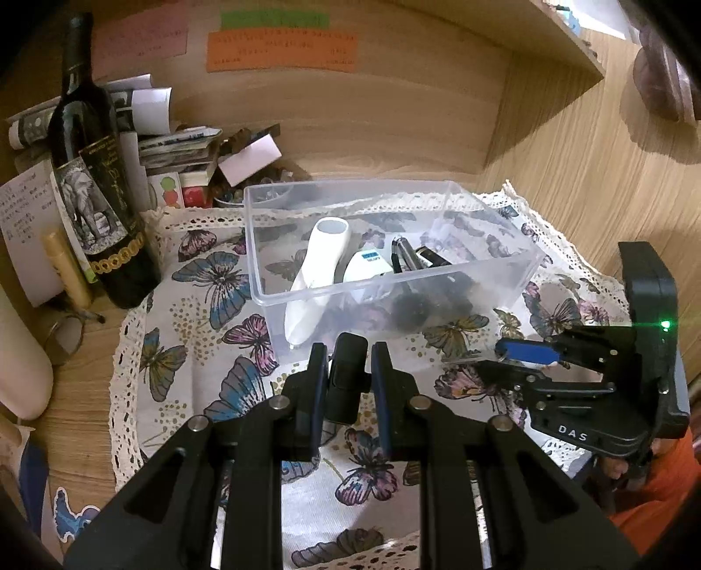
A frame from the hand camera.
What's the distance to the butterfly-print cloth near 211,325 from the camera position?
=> Around 200 millimetres.
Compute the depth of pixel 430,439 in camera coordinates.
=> That's 62 millimetres.
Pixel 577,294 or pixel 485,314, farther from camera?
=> Pixel 577,294 is the more distant one.
